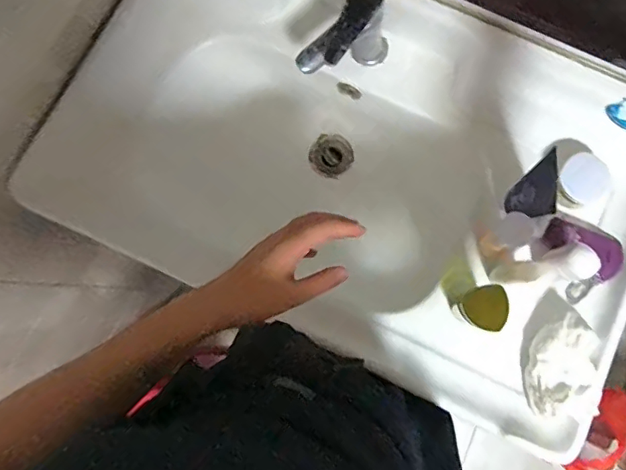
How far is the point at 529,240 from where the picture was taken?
656 mm

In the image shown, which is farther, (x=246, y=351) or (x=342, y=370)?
(x=342, y=370)

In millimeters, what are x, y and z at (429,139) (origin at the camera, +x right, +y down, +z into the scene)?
(177, -142, 760)

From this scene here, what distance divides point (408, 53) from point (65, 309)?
75.9cm

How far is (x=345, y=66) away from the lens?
2.515 ft

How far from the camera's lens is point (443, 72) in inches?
28.52

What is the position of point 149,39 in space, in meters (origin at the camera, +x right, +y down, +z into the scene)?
(-0.220, -0.274, 0.762)

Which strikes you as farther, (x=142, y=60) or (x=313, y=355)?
(x=142, y=60)

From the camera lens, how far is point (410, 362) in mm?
658

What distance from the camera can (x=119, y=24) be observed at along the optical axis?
29.70 inches

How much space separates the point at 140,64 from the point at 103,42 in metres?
0.05

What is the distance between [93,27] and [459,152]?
1.753 ft

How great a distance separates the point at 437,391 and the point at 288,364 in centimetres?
24.7

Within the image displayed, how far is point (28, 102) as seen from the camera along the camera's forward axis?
0.71 meters

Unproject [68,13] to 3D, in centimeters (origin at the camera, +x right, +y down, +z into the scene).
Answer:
(-30.2, -28.2, 70.3)

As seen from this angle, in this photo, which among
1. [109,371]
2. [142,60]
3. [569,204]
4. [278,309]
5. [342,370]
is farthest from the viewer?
[142,60]

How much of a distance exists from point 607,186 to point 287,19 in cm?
50.9

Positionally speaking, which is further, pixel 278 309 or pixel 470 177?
pixel 470 177

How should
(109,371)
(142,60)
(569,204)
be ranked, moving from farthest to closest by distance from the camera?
1. (142,60)
2. (569,204)
3. (109,371)

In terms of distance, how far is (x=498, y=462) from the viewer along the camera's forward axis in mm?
1374

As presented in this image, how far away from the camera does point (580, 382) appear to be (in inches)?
23.74

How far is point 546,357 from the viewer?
2.062 ft

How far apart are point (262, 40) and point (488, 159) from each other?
369 millimetres
